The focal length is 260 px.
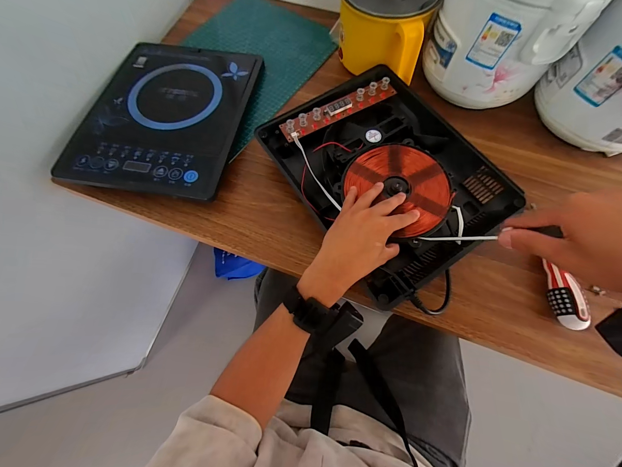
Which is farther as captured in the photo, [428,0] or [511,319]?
[428,0]

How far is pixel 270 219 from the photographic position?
431 mm

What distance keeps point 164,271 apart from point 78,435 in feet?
1.922

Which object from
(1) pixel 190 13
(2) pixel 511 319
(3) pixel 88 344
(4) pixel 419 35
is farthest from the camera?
(3) pixel 88 344

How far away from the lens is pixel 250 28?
60.0 centimetres

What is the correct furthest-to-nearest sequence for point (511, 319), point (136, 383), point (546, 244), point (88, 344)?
point (136, 383)
point (88, 344)
point (511, 319)
point (546, 244)

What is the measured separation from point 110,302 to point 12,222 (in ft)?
1.629

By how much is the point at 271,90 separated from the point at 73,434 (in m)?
1.232

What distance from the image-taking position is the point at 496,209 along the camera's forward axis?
402 millimetres

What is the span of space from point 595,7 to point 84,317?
1195 mm

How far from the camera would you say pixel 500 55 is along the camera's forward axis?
15.33 inches

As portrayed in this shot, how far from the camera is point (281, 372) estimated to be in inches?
11.95

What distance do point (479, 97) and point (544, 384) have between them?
104.3cm

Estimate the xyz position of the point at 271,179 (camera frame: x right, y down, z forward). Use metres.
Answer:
(-0.069, -0.094, 0.457)

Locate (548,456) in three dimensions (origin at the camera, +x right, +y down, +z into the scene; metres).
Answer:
(0.777, 0.731, 0.857)

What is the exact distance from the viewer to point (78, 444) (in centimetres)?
89.2

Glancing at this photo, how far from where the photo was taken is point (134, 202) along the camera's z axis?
0.459 m

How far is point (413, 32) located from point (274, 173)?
0.313 meters

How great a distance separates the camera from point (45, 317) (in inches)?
23.92

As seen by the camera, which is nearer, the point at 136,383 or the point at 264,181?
the point at 264,181

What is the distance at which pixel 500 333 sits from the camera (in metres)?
0.362

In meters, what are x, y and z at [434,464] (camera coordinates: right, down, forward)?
(0.200, 0.373, 0.424)
